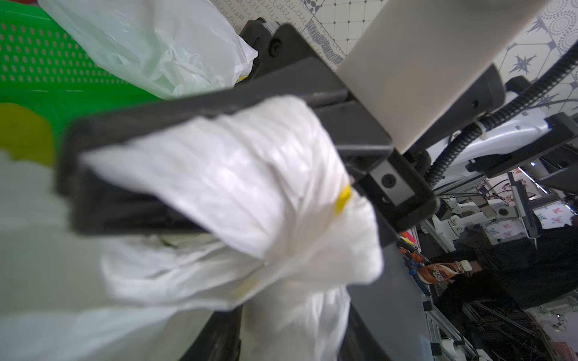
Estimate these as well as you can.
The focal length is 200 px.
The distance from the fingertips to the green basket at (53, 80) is 17 inches.
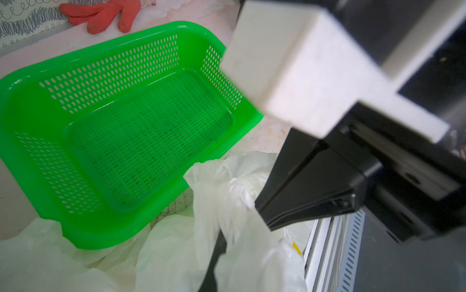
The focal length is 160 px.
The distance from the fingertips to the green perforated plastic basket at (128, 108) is 14 inches.
